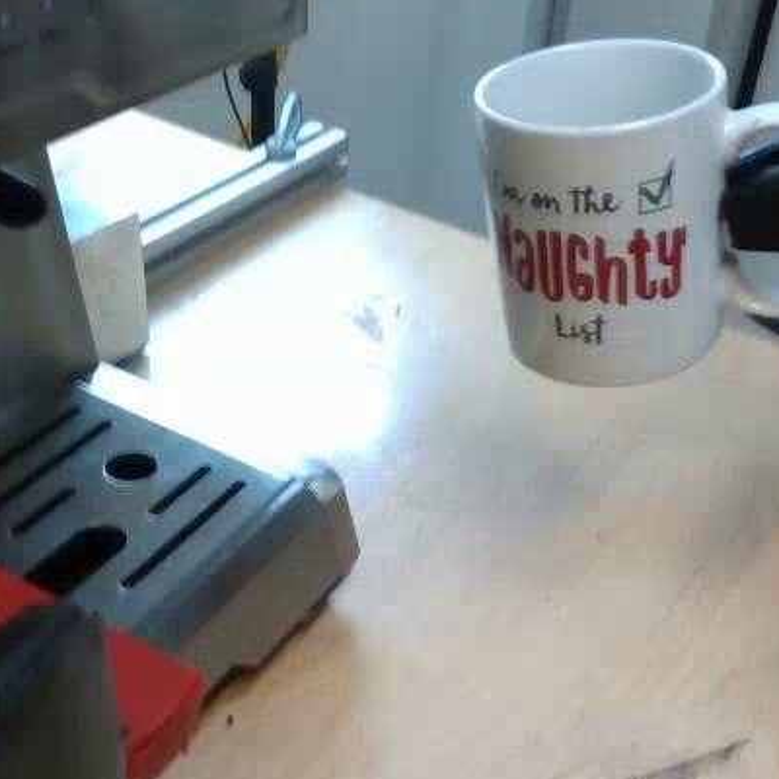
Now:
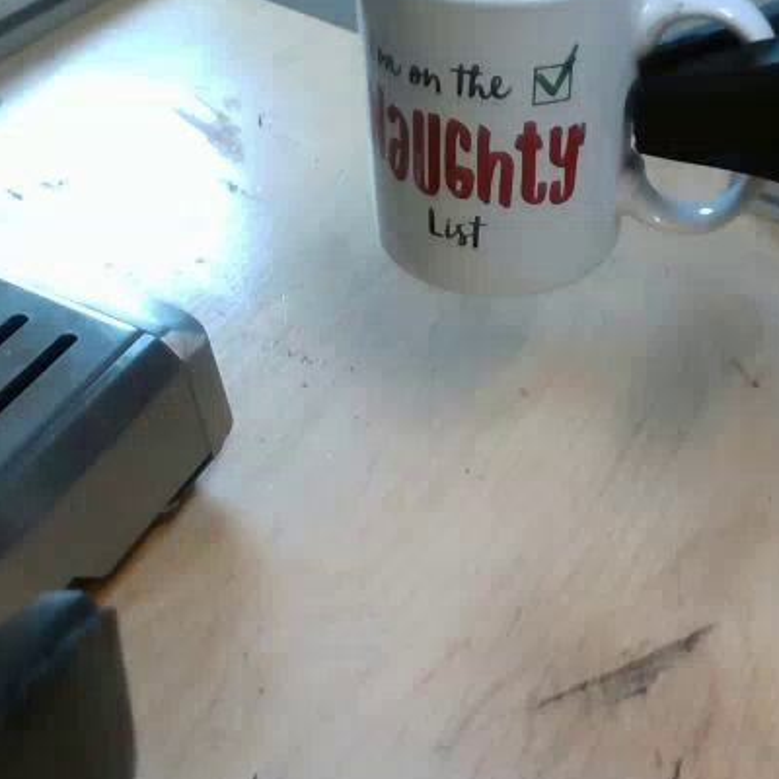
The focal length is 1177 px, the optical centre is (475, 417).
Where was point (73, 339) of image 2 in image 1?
[243, 485]
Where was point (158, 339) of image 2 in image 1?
[306, 486]
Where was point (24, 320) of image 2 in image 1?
[208, 469]
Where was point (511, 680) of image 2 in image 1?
[572, 771]
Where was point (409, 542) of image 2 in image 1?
[496, 655]
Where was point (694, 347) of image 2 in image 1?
[752, 505]
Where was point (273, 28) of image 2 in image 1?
[413, 235]
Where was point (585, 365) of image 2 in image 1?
[655, 517]
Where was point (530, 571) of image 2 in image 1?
[595, 684]
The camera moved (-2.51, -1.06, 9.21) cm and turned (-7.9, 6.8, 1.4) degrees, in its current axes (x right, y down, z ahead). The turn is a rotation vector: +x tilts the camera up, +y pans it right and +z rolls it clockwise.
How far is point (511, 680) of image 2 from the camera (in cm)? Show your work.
In image 1: (572, 771)
Lens distortion: small
Without the rotation = (572, 771) rotated by (7.9, -6.8, -1.4) degrees = (437, 598)
Shift in y = 598 - 680 = -82 px
Pixels from centre = 598 - 417 = 181 px
Depth = (focal length * move down - pixels from centre * move ahead) / shift = (1177 * (-1.06) - 181 * 9.21) / (-82) = (-1247.62 - 1667.01) / (-82) = -2914.63 / (-82) = 35.5 cm
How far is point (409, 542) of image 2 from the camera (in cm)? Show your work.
In image 1: (496, 655)
Lens distortion: small
Without the rotation = (496, 655) rotated by (7.9, -6.8, -1.4) degrees = (360, 491)
Shift in y = 491 - 542 = -51 px
Pixels from centre = 491 - 417 = 74 px
Depth = (focal length * move down - pixels from centre * move ahead) / shift = (1177 * (-1.06) - 74 * 9.21) / (-51) = (-1247.62 - 681.54) / (-51) = -1929.16 / (-51) = 37.8 cm
